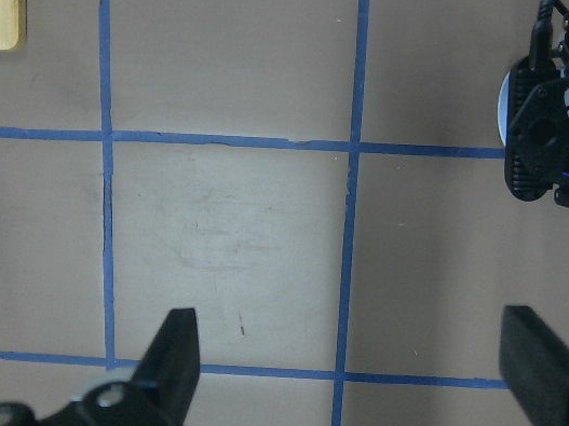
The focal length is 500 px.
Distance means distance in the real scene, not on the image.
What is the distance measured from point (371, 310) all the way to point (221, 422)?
7.63 inches

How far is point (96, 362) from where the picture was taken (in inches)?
20.72

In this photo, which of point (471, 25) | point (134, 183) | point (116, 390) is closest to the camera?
point (116, 390)

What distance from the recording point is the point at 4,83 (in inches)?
19.42

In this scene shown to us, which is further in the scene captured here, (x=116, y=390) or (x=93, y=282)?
(x=93, y=282)

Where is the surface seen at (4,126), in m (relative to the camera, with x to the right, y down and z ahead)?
(-0.274, -0.085, 0.500)

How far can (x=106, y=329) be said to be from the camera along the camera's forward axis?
0.521 meters

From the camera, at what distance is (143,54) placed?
1.577 feet

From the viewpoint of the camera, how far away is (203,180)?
494 millimetres

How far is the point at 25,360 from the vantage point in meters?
0.531

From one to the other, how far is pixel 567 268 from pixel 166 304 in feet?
1.305

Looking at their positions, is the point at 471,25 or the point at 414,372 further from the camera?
the point at 414,372

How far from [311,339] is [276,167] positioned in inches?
6.92

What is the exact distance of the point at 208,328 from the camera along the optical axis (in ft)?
1.683

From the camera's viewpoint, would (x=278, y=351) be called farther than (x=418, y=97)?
Yes

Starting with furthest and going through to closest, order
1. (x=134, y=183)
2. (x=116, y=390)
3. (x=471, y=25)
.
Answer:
(x=134, y=183) > (x=471, y=25) > (x=116, y=390)

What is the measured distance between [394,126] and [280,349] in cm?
24.9

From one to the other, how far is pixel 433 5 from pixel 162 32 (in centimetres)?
25.6

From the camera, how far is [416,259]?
1.604 feet

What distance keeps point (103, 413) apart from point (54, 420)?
0.016 m

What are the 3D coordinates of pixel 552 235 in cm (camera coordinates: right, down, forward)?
(26.0, 2.2, 47.7)

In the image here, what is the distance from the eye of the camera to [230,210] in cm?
49.6

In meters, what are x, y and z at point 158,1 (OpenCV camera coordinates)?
(-0.119, -0.200, 0.473)
